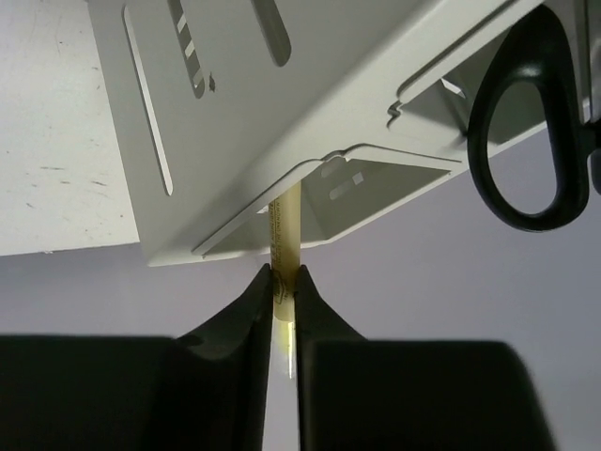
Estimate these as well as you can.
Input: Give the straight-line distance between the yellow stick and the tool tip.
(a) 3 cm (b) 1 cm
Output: a
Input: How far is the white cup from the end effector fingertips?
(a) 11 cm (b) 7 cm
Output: b
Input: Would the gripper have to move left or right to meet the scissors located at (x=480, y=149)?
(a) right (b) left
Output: a
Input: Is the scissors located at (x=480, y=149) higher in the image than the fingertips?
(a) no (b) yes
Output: b
